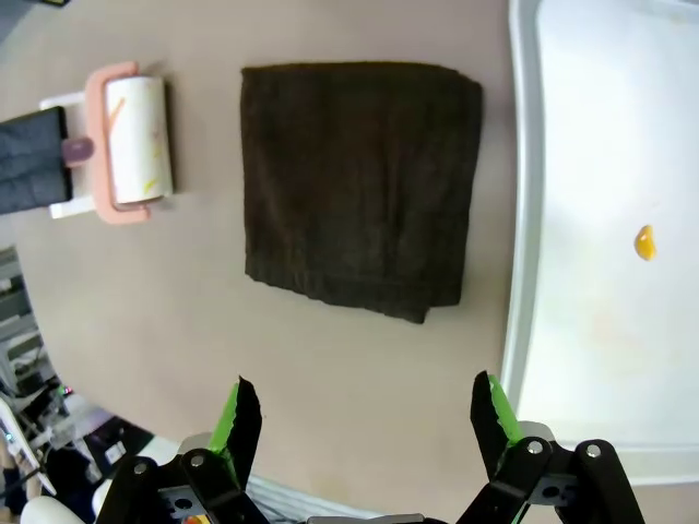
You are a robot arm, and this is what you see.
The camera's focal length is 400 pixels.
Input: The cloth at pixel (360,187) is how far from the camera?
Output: Roughly 257 millimeters from the viewpoint.
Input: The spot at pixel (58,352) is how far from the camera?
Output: Roughly 559 millimeters from the viewpoint.
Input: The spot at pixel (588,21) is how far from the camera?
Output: Roughly 173 millimeters from the viewpoint.
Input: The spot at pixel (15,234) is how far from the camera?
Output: Roughly 519 millimeters from the viewpoint.
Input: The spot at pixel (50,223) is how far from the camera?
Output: Roughly 448 millimeters from the viewpoint.
